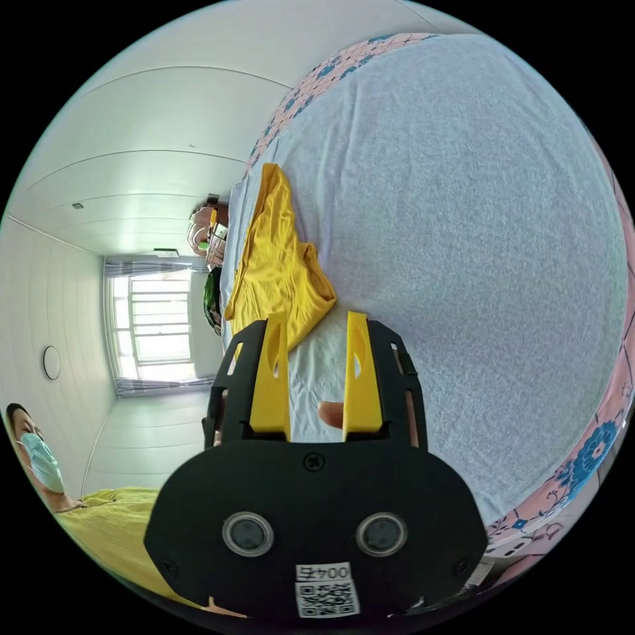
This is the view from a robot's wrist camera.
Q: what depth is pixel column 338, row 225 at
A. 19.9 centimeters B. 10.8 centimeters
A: A
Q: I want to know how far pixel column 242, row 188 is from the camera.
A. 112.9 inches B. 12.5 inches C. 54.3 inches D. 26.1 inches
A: D
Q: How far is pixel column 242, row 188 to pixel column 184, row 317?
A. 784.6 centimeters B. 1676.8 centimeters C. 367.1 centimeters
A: C
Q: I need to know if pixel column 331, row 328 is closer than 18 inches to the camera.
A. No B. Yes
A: B
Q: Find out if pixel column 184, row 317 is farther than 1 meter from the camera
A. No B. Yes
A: B
